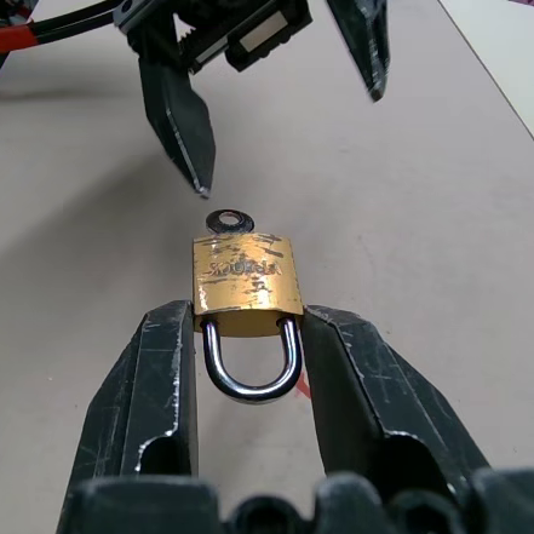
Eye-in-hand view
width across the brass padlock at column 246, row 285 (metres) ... 0.02
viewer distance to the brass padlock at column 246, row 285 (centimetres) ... 10
